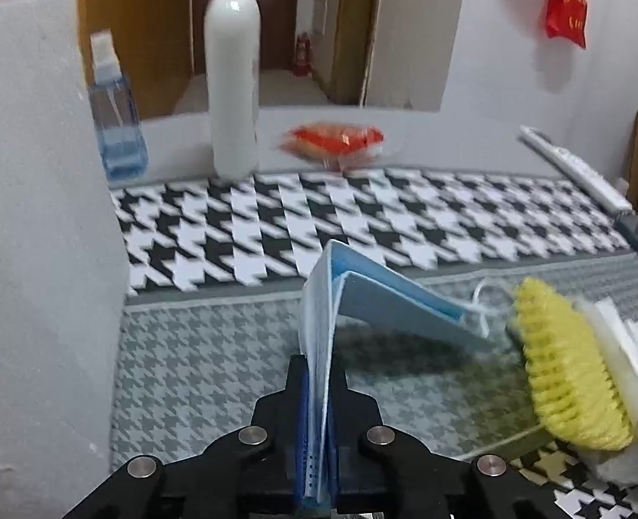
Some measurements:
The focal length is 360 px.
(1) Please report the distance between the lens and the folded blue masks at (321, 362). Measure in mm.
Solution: The depth is 99 mm.
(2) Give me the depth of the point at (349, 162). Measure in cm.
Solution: Around 29.3 cm.
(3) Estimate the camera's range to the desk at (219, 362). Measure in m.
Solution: That's 0.158 m.
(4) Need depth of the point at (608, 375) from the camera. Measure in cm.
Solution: About 12.3 cm from the camera.
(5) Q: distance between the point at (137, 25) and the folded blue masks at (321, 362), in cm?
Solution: They're about 197.9 cm apart.
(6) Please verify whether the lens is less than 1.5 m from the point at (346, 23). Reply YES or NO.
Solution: NO
